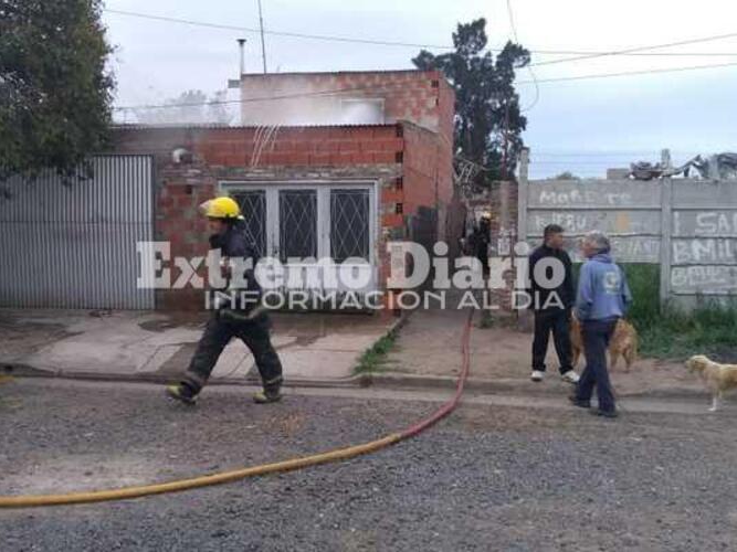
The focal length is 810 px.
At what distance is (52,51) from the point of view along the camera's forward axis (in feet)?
33.1

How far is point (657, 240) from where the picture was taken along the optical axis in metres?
11.0

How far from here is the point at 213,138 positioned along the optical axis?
12.3 meters

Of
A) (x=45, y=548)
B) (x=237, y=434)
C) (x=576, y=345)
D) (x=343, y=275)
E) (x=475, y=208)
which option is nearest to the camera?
(x=45, y=548)

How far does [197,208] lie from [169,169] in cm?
73

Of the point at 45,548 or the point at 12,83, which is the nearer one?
the point at 45,548

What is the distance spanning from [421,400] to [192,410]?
7.38 ft

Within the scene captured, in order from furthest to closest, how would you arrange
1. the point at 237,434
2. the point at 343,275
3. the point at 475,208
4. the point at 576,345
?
the point at 475,208 → the point at 343,275 → the point at 576,345 → the point at 237,434

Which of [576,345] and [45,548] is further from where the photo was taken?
[576,345]

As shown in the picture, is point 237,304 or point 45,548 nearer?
point 45,548

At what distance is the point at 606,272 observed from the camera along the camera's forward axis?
7451 mm

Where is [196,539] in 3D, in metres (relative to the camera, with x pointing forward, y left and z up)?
(4.36, 0.93, -1.42)

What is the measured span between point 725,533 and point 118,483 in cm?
370

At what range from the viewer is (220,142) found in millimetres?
12302

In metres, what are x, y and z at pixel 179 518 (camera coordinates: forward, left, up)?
(4.69, 1.10, -1.41)

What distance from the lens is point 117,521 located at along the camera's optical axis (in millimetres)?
4633

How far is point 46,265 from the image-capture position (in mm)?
12451

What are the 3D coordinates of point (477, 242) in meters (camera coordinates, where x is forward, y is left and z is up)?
(20.84, -2.80, 0.86)

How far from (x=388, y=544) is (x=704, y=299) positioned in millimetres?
7933

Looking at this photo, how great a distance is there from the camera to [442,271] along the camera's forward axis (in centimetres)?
1794

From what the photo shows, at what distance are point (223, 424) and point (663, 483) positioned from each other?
3518 mm

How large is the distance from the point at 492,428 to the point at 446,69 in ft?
134

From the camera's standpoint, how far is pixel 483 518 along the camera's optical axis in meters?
4.75
